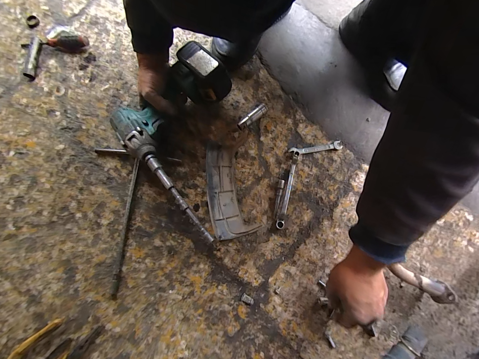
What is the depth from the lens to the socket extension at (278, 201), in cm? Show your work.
Opposite edges: (283, 179), (273, 218)
True span across the line of sight ≈ 8.4 cm
Span in pixels = √((283 − 273)² + (218 − 179)²) = 40 px
Focal length ≈ 210 px
Depth = focal length × true span / span in pixels = 210 × 8.4 / 40 = 44.1 cm
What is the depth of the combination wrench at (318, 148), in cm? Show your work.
Opposite edges: (287, 151), (342, 145)
True span across the line of sight ≈ 12.1 cm
Span in pixels = √((342 − 287)² + (151 − 145)²) = 55 px
Depth = focal length × true span / span in pixels = 210 × 12.1 / 55 = 46.2 cm
